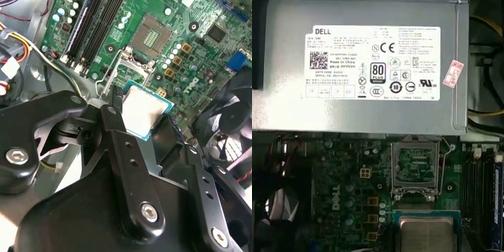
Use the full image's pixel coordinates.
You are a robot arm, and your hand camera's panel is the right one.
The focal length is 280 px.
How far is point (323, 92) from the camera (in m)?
0.159
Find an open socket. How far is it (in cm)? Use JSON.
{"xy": [416, 166], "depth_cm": 30.0}
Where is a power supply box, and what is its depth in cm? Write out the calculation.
Location: (362, 57)
Edges: (264, 60), (466, 65)
Size in pixels = √((466 − 264)² + (65 − 60)²) = 202 px
True size ≈ 11.6 cm
Distance = focal length × true size ÷ size in pixels = 280 × 11.6 ÷ 202 = 16.1 cm
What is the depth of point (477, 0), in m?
0.170
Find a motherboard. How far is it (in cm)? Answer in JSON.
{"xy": [348, 192], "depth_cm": 29.8}
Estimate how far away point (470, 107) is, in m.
0.312
